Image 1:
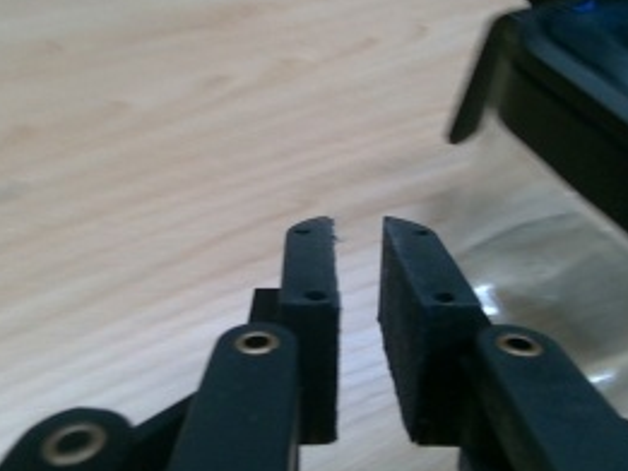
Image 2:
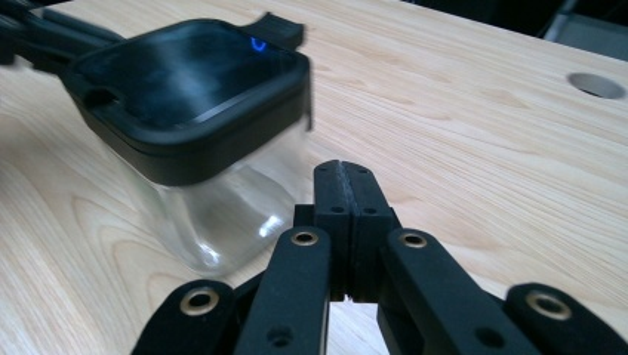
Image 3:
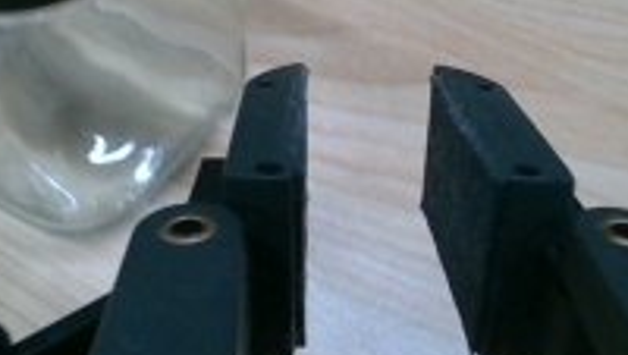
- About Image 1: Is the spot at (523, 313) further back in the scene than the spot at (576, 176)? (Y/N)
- Y.
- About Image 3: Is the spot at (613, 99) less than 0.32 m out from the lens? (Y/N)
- Y.
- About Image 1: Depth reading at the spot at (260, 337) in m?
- 0.073 m.
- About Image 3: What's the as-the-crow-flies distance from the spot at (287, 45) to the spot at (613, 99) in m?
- 0.094 m.
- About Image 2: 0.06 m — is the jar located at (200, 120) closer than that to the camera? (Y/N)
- N.
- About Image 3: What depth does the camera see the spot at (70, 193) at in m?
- 0.158 m.
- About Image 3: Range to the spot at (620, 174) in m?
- 0.174 m.
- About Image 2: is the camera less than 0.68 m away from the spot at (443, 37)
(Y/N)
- Y.
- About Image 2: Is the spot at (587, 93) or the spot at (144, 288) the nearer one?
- The spot at (144, 288).
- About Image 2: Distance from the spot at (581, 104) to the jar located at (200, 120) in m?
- 0.323 m.
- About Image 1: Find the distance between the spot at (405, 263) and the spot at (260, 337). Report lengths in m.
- 0.029 m.
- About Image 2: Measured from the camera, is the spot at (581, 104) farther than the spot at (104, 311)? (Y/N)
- Y.
